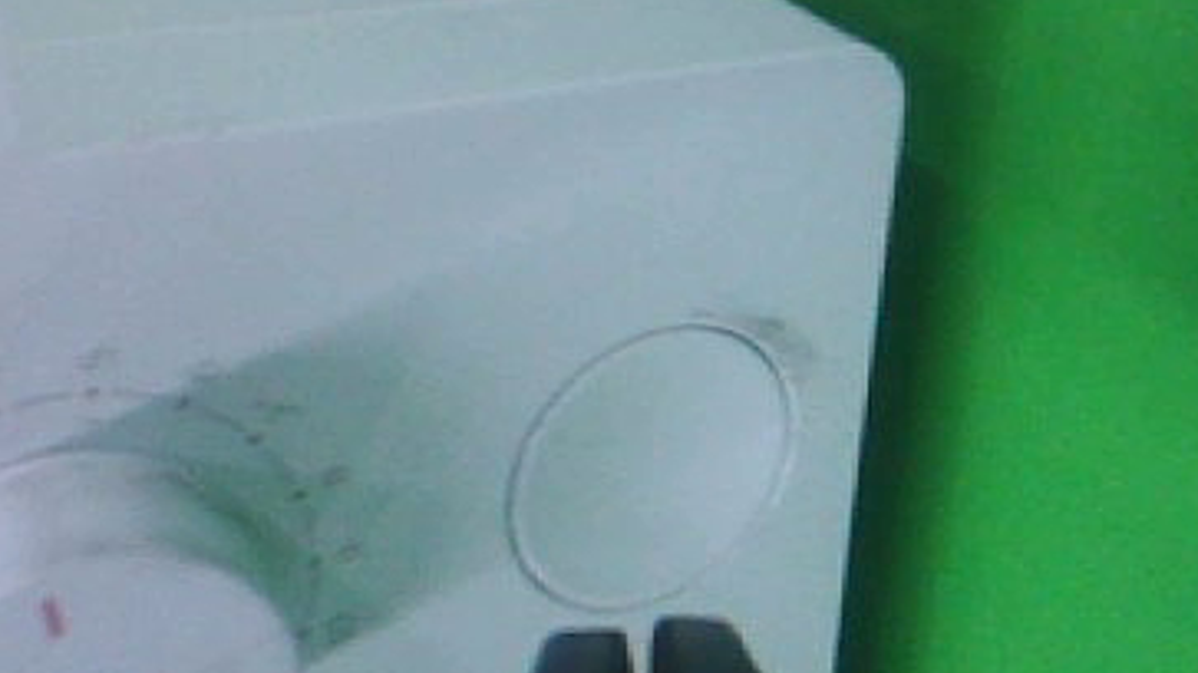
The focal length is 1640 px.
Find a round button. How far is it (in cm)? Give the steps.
Pixel: (655, 460)
Endpoints: (522, 568), (775, 366)
Size in pixels = √((775 - 522)² + (568 - 366)²) = 324 px
True size ≈ 3.6 cm
Depth = focal length × true size / size in pixels = 1640 × 3.6 / 324 = 18.2 cm
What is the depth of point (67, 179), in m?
0.14
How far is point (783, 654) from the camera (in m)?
0.20
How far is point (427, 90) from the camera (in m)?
0.16
